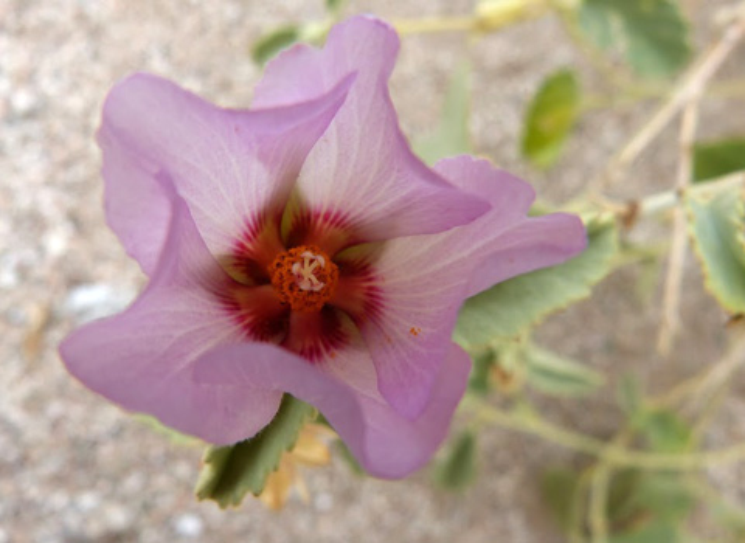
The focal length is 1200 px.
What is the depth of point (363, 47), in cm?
9.0
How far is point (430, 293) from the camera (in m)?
0.10
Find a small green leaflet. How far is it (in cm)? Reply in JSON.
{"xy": [536, 292], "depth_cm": 11.0}
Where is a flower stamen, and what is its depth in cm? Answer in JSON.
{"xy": [304, 278], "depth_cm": 10.1}
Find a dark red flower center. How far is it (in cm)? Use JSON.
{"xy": [301, 286], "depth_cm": 10.1}
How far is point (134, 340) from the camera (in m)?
0.09
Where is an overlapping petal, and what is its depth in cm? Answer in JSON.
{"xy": [349, 399], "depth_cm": 8.4}
